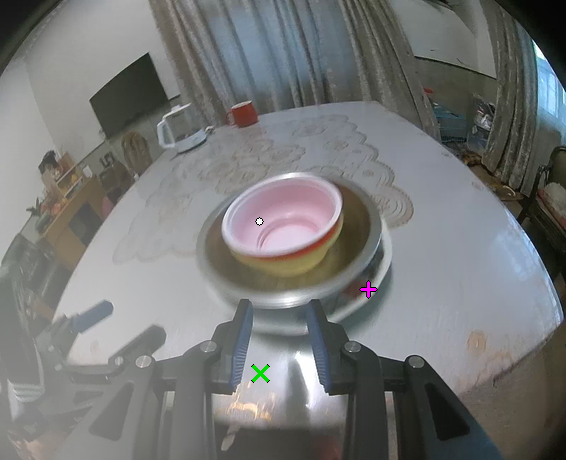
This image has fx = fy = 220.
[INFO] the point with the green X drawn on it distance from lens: 0.17 metres
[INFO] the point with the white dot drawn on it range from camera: 0.24 metres
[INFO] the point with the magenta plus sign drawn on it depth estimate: 0.16 metres
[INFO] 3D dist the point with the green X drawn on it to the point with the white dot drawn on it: 0.16 metres
